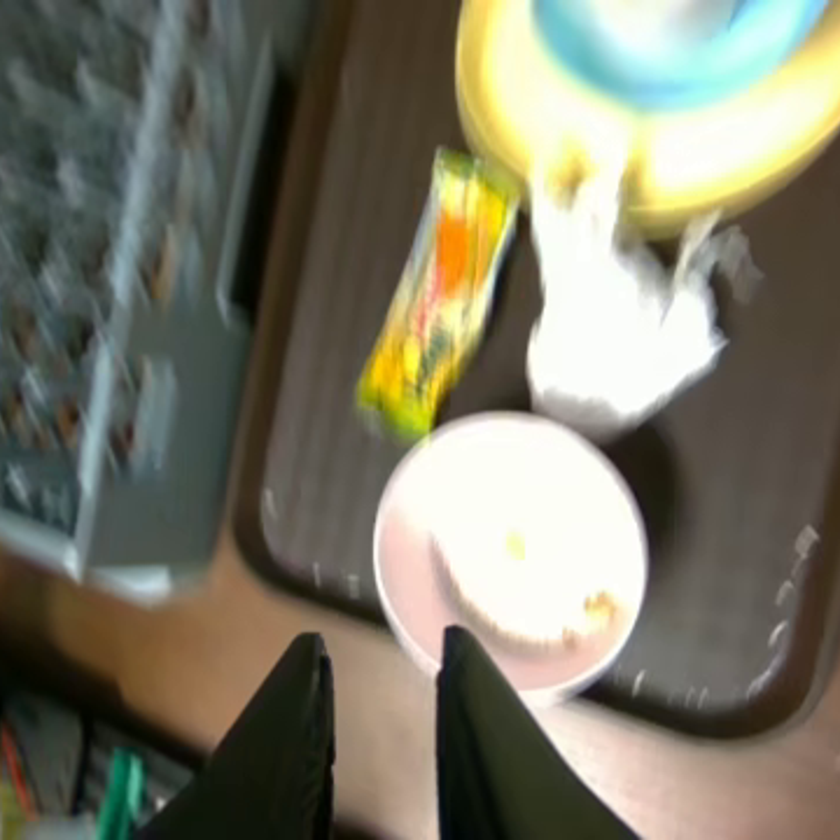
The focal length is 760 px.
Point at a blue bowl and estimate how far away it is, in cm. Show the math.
Pixel: (668, 80)
Edges: (554, 54), (789, 54)
Size in the image = 789 - 554 = 235 px
Real size ≈ 9.0 cm
Distance = focal length · real size / size in the image = 760 · 9.0 / 235 = 29.1 cm
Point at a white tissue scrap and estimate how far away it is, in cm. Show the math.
Pixel: (626, 339)
Edges: (543, 302), (711, 307)
Size in the image = √((711 - 543)² + (307 - 302)²) = 168 px
Real size ≈ 7.0 cm
Distance = focal length · real size / size in the image = 760 · 7.0 / 168 = 31.7 cm
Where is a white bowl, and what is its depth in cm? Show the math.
Pixel: (507, 463)
Edges: (379, 512), (642, 594)
Size in the image = √((642 - 379)² + (594 - 512)²) = 275 px
Real size ≈ 12.4 cm
Distance = focal length · real size / size in the image = 760 · 12.4 / 275 = 34.3 cm
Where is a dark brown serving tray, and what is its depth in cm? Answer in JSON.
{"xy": [752, 465], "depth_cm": 32.0}
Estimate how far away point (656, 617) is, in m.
0.335
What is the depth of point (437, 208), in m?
0.376
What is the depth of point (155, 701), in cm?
46.4
